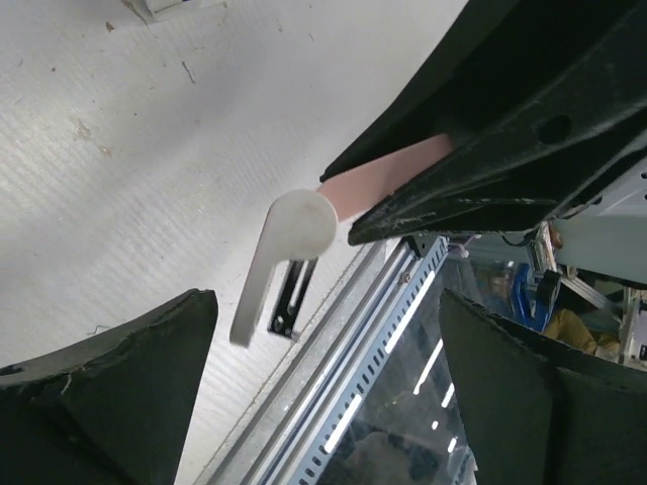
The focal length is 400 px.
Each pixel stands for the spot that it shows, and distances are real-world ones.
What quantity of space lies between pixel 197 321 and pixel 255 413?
19.4 cm

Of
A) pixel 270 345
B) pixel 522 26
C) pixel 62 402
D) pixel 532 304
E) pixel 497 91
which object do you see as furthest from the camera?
pixel 532 304

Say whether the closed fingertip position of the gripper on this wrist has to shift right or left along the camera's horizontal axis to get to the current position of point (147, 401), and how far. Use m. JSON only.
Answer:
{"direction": "left", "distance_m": 0.042}

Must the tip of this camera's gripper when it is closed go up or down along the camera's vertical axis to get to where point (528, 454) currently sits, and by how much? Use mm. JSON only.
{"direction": "down", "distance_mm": 24}

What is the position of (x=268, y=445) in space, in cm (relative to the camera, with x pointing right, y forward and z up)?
(-4.4, 30.9, -15.6)

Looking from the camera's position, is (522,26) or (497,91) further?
(497,91)

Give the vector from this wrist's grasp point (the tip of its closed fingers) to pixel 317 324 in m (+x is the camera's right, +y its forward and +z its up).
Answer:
(-0.005, 0.183, -0.048)

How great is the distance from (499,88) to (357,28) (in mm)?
215

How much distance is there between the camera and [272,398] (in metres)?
0.305

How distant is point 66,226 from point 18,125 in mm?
48

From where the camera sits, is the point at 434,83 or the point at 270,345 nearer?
the point at 434,83

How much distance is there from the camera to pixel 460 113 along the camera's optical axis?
0.488 feet

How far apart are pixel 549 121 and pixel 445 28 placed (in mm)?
368

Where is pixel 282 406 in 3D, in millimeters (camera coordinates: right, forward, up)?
(-33, 315, -128)

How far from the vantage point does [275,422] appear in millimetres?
312

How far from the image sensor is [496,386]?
9.4 cm

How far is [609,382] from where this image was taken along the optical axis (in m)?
0.062

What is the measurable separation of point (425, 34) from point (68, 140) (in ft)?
1.128

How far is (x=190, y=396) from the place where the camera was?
12.3 centimetres

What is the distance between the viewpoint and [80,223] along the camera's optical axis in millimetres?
193

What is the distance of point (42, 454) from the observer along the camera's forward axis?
6.3 centimetres

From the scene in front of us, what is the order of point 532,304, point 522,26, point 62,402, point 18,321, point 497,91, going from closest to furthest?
1. point 62,402
2. point 522,26
3. point 497,91
4. point 18,321
5. point 532,304

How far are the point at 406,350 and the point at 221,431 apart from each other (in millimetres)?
242

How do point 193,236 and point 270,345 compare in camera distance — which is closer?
point 193,236

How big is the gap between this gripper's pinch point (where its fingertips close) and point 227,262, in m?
0.126

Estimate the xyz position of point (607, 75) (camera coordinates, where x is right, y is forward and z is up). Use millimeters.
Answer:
(72, 100, 44)

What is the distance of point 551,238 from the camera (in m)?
0.864
